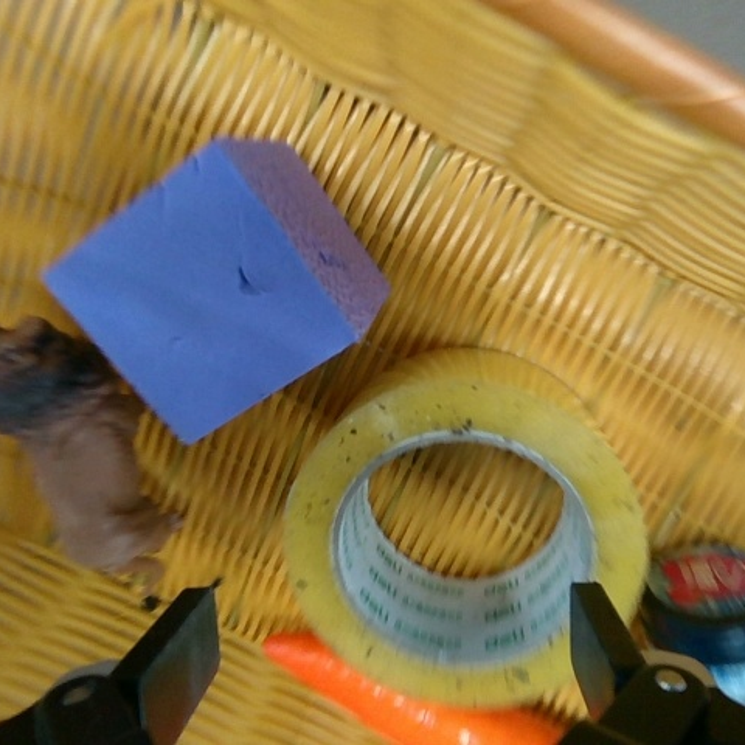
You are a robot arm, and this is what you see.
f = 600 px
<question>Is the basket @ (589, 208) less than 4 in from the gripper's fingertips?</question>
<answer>no</answer>
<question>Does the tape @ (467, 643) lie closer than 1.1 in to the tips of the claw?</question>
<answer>no</answer>
